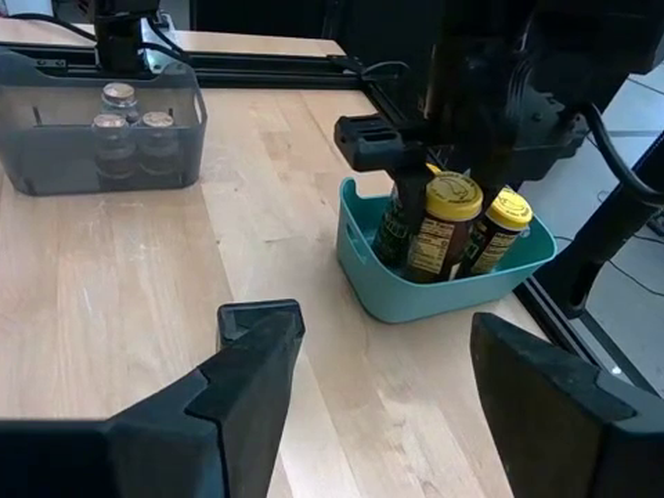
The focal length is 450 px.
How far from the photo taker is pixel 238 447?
6.6cm

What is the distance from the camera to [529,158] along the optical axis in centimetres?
26.7

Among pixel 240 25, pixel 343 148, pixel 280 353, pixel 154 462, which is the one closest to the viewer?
pixel 154 462

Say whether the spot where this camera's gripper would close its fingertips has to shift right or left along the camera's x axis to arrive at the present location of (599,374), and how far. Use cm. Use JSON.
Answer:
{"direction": "right", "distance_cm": 3.1}

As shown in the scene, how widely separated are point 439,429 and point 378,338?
3.69 inches

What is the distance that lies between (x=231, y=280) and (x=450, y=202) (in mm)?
212

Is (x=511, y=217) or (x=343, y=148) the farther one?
(x=511, y=217)

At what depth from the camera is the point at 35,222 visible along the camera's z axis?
0.421 metres

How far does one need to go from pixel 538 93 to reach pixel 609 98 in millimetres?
3098

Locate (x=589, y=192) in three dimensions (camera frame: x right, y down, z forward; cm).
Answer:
(143.0, -31.1, 244.3)

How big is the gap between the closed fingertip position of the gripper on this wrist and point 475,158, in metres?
0.219

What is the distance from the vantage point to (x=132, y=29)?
22.00 inches

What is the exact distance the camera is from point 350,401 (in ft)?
1.199

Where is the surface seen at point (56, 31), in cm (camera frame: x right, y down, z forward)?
(-40.5, -32.0, 65.9)

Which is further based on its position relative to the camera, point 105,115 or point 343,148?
point 105,115

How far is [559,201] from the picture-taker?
2.306 meters

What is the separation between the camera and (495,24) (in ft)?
0.864

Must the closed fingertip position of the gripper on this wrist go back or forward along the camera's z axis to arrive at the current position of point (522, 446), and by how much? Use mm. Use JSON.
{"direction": "back", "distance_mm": 29}

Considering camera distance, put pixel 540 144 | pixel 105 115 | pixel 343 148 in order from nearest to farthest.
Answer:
pixel 540 144
pixel 343 148
pixel 105 115

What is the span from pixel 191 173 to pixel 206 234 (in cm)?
8.1

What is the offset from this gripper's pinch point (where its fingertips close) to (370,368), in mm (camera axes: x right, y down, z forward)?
(21, 85, 282)

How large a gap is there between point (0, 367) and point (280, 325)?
13.14 inches

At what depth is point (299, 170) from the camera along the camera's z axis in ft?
1.846

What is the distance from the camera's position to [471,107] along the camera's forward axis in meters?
0.288

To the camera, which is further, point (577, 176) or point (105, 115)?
point (577, 176)

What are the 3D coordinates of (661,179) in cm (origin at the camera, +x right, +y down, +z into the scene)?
(99.5, -21.1, 132.1)

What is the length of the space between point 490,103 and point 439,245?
13.7 cm
